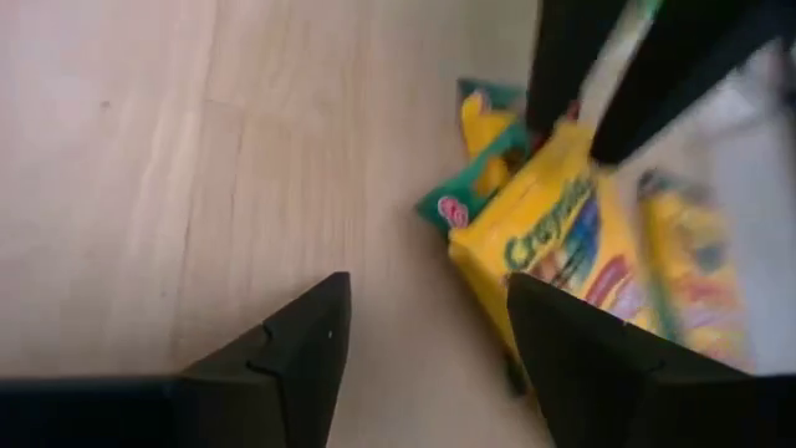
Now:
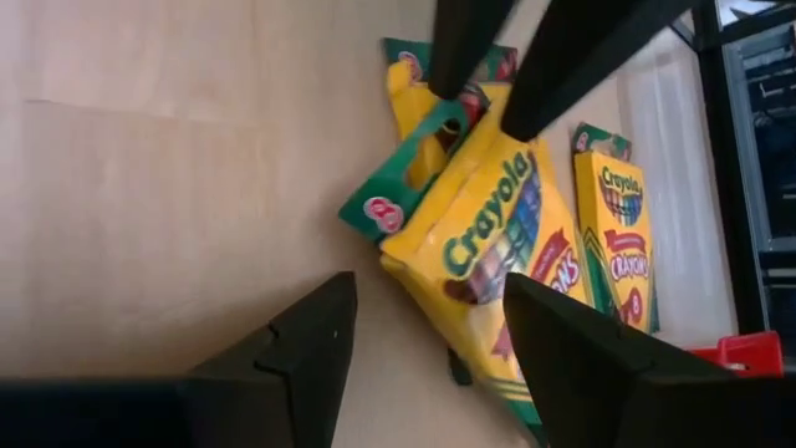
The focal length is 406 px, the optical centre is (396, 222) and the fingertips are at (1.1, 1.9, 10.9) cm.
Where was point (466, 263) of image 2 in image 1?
[525, 263]
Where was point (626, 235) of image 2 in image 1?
[704, 284]
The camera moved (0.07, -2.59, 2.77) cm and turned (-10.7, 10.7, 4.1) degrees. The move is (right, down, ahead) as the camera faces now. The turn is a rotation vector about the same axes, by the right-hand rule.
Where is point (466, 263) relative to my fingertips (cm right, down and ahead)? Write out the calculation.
Same point in image 1: (525, 263)
Lens distortion: small
Corrected for the turn = (525, 263) rotated by (10.7, -10.7, -4.1) degrees = (445, 180)
Disparity in y = 180 - 263 = -83 px
Pixels from centre = 180 - 222 = -42 px
Depth = (focal length * move down - pixels from centre * move ahead) / disparity = (406 * (-2.59) - (-42) * 2.77) / (-83) = (-1051.54 - (-116.34)) / (-83) = -935.2 / (-83) = 11.3 cm
Right of the camera = (x - centre x) * depth / focal length = (466 - 396) * 11.3 / 406 = 1.9 cm
Down from the camera = (y - centre y) * depth / focal length = (263 - 222) * 11.3 / 406 = 1.1 cm
From the fingertips = (right, down, depth) - fingertips = (1.9, 1.1, 11.3) - (1.1, 1.9, 10.9) = (0.8, -0.8, 0.4) cm
Between the fingers? maybe
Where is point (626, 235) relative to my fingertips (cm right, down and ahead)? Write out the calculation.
Same point in image 1: (704, 284)
Lens distortion: small
Corrected for the turn = (704, 284) rotated by (10.7, -10.7, -4.1) degrees = (598, 188)
Disparity in y = 188 - 235 = -47 px
Pixels from centre = 188 - 222 = -34 px
Depth = (focal length * move down - pixels from centre * move ahead) / disparity = (406 * (-2.59) - (-34) * 2.77) / (-47) = (-1051.54 - (-94.18)) / (-47) = -957.36 / (-47) = 20.4 cm
Right of the camera = (x - centre x) * depth / focal length = (626 - 396) * 20.4 / 406 = 11.6 cm
Down from the camera = (y - centre y) * depth / focal length = (235 - 222) * 20.4 / 406 = 0.7 cm
From the fingertips = (right, down, depth) - fingertips = (11.6, 0.7, 20.4) - (1.1, 1.9, 10.9) = (10.5, -1.2, 9.5) cm
Between the fingers? no
